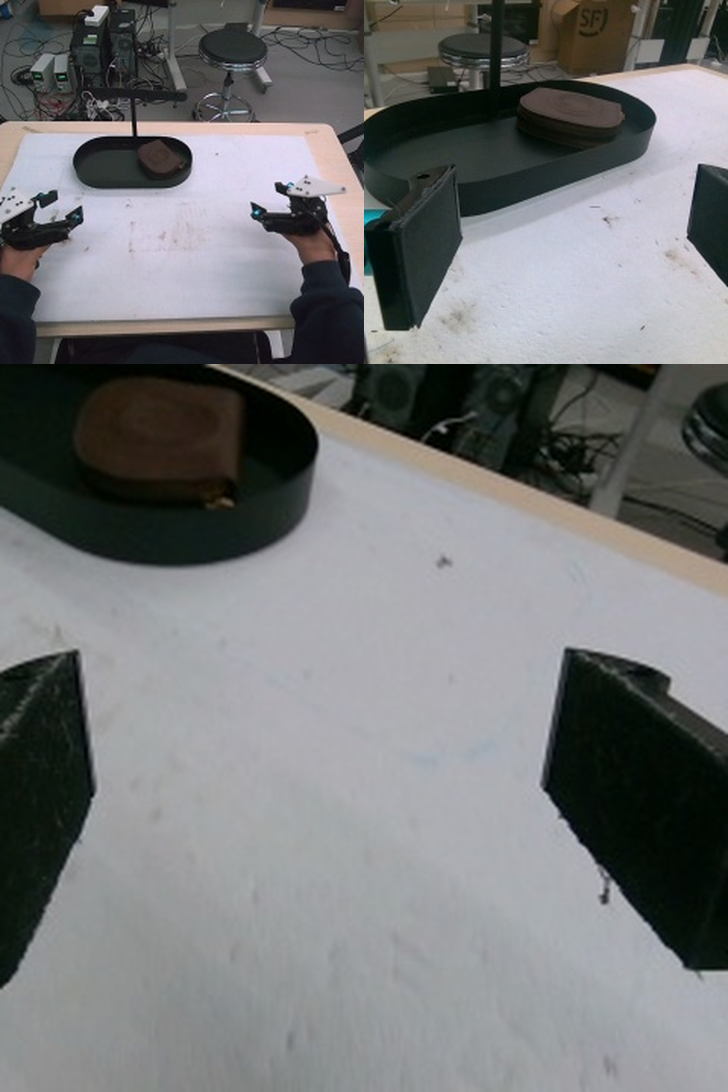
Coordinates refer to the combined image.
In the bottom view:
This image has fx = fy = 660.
(1) Would you say pixel (680,411) is behind the tray at (231,514), depth-wise, from the camera's view? (Y/N)
Solution: Y
(2) distance camera pixel (71,498)
Solution: 28 cm
(3) How far is pixel (440,744) from where the picture was taken?
Solution: 25 cm
(4) Please give distance of the tray at (231,514) from pixel (680,411).
Solution: 165 cm
